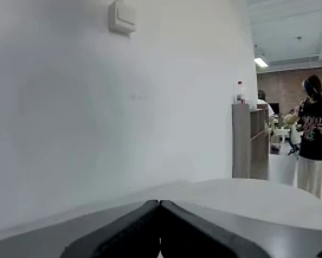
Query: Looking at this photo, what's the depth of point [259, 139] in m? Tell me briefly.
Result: 1.554 metres or so.
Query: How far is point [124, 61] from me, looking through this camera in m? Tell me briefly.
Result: Around 0.576 metres.
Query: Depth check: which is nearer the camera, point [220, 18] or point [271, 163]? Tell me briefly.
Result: Closer: point [220, 18]
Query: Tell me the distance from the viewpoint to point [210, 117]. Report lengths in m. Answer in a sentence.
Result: It's about 1.040 metres away.
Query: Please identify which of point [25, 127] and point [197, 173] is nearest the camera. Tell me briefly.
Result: Looks like point [25, 127].
